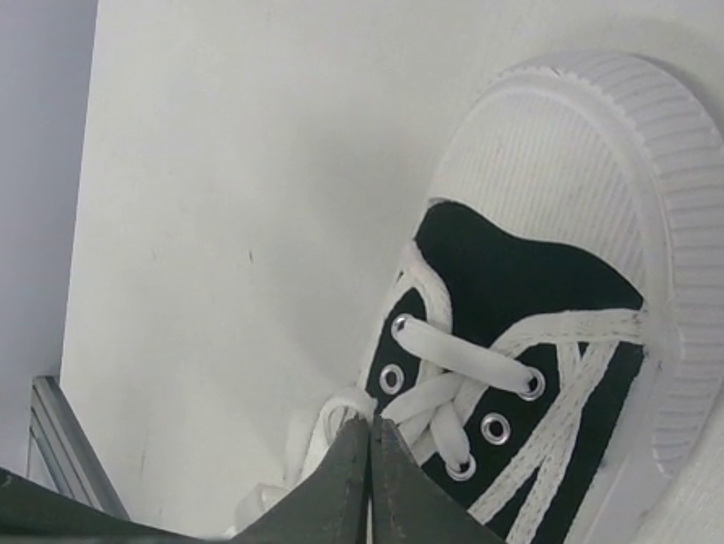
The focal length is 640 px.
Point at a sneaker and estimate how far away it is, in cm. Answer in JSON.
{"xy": [546, 359], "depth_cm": 16.0}
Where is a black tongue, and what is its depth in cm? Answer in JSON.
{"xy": [502, 278], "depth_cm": 17.2}
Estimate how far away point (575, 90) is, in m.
0.155
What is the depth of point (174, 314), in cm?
42.3
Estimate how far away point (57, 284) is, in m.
0.663
